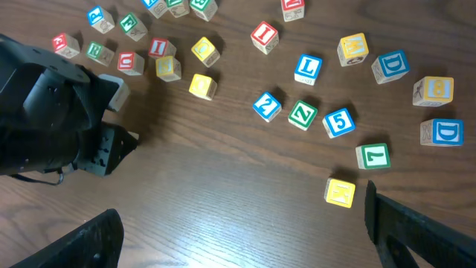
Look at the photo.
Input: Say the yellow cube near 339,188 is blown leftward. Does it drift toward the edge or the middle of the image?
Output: The middle.
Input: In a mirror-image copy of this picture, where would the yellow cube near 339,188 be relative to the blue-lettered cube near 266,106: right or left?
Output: Left.
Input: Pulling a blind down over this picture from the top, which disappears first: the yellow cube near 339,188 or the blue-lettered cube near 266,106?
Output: The blue-lettered cube.
